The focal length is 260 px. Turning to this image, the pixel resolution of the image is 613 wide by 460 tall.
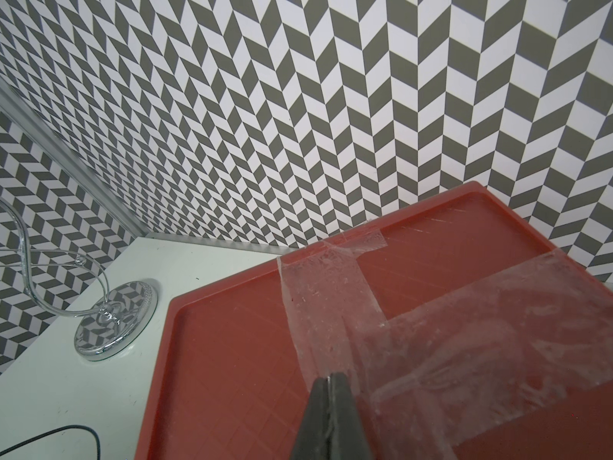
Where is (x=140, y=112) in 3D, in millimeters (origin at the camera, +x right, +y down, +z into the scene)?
(-273, -179, 418)

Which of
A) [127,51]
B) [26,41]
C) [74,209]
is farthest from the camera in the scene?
[74,209]

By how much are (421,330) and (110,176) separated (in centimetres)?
72.8

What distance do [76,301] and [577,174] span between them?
2.874 feet

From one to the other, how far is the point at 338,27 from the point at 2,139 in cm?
69.1

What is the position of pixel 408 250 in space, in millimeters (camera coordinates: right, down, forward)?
(62, 12, 160)

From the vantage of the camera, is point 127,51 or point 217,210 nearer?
point 127,51

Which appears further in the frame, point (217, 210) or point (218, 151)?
point (217, 210)

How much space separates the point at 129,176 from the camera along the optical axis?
568mm

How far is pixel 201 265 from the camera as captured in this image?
0.533 m

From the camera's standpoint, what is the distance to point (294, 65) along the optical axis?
0.284 meters

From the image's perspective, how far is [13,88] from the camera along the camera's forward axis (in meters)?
0.502

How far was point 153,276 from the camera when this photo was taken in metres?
0.543

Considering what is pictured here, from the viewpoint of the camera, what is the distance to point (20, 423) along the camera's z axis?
1.278 feet

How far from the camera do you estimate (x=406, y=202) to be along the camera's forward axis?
1.142ft

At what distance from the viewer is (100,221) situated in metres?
0.670

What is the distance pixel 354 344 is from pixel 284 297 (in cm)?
4.8
